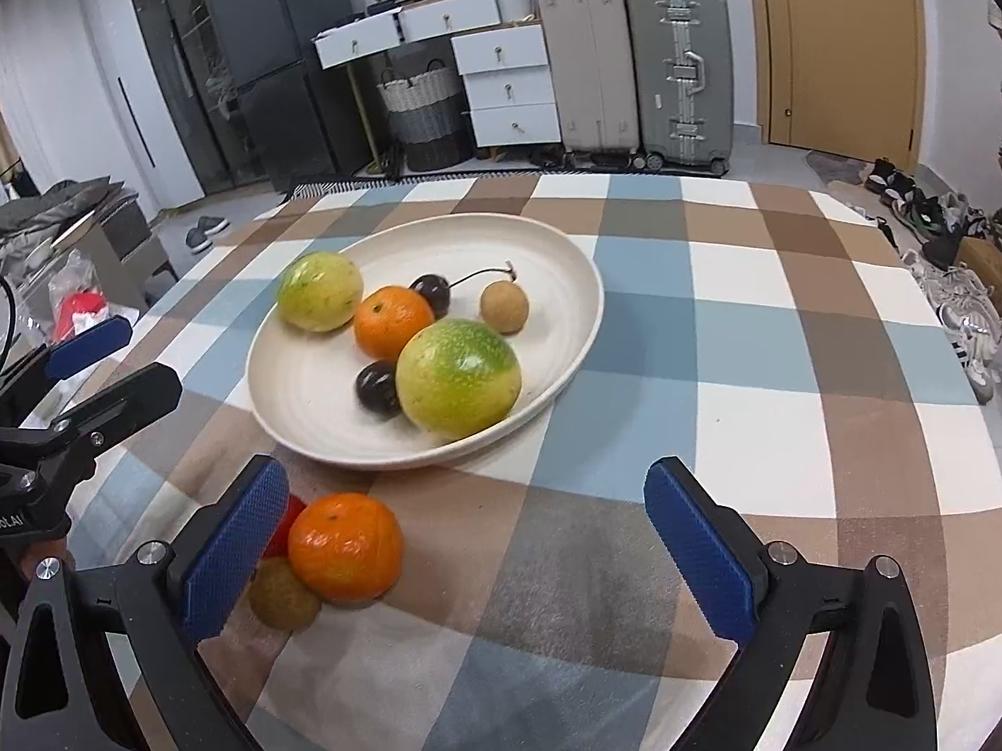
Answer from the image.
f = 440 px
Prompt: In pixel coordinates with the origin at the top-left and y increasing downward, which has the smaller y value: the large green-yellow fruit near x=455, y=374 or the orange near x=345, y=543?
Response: the large green-yellow fruit

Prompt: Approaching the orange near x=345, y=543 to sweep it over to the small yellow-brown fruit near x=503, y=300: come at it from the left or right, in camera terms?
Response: left

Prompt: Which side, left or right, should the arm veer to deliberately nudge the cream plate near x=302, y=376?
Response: left

